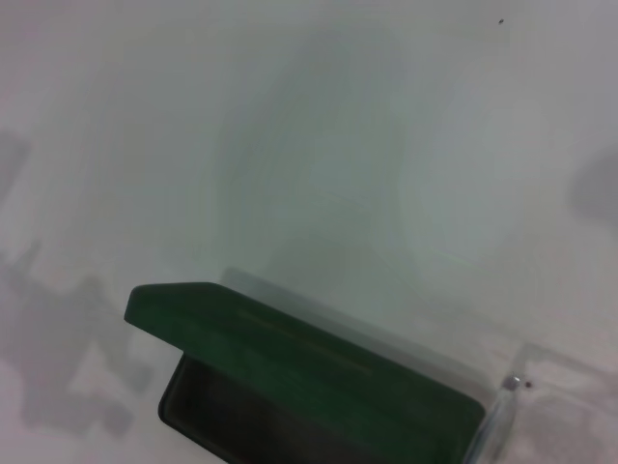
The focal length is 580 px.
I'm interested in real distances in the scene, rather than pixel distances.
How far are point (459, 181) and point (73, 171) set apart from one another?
28.6 cm

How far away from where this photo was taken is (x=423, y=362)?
0.296m

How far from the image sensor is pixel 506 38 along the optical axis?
0.340m

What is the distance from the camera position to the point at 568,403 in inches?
10.57

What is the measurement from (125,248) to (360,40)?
0.681 ft

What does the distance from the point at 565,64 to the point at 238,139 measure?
0.656 ft

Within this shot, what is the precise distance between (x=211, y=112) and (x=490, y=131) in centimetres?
18.8

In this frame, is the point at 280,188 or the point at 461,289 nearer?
the point at 461,289

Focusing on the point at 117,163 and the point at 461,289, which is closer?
the point at 461,289

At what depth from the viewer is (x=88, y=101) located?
0.463m

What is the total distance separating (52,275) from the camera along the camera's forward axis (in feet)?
1.356

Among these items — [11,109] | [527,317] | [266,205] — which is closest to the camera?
[527,317]

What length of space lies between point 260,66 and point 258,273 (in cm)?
14.9

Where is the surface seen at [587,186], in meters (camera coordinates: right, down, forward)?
(0.137, -0.024, 0.296)

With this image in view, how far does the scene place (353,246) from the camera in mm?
329

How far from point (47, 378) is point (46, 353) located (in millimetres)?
17

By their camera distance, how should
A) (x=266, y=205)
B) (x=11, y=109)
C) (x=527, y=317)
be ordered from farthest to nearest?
(x=11, y=109)
(x=266, y=205)
(x=527, y=317)

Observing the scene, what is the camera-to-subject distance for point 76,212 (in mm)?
424

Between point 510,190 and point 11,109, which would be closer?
point 510,190

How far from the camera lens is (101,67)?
47.1 cm

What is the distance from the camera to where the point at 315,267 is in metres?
0.334

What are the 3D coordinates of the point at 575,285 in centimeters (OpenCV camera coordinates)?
(12.5, 2.5, 28.3)

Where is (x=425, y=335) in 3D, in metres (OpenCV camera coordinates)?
(0.056, 0.052, 0.300)
